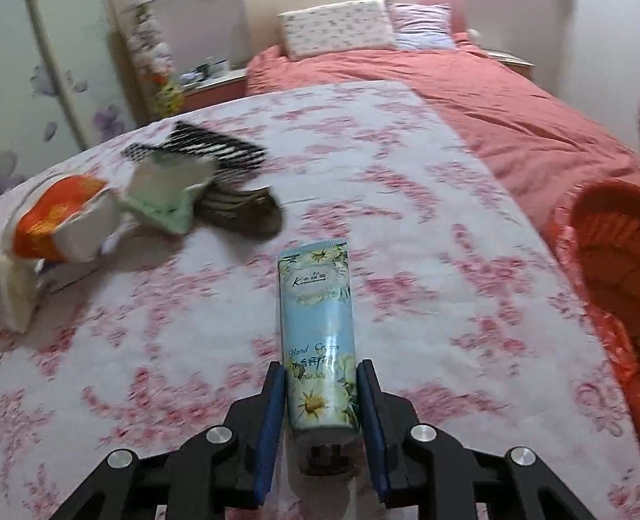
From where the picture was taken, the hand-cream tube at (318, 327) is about 112 mm away.
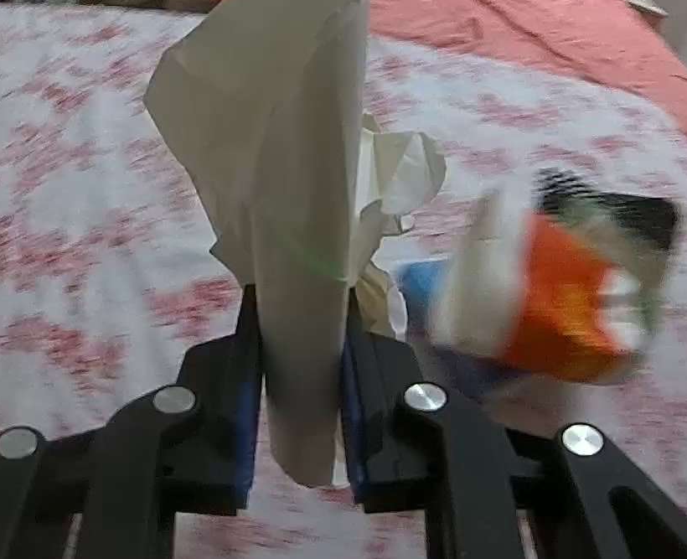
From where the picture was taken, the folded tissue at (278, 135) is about 86 mm away.
